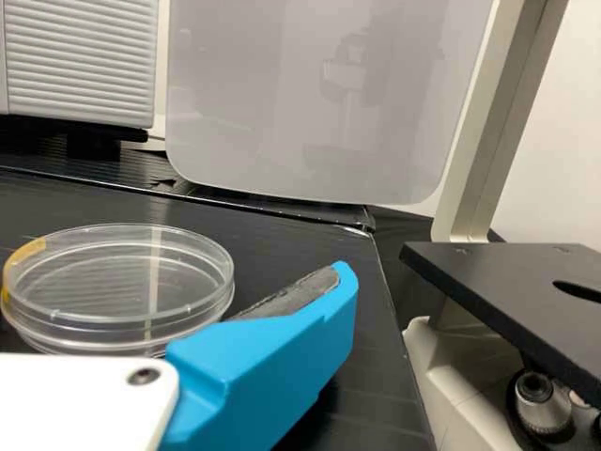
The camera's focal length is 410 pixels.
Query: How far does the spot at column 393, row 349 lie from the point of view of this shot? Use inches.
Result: 8in
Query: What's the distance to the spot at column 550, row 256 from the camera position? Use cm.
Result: 30cm
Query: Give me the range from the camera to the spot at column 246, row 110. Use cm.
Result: 35cm
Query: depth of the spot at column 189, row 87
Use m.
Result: 0.33m
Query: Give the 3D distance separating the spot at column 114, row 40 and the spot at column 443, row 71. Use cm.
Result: 31cm
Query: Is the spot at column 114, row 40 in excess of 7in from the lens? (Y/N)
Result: Y
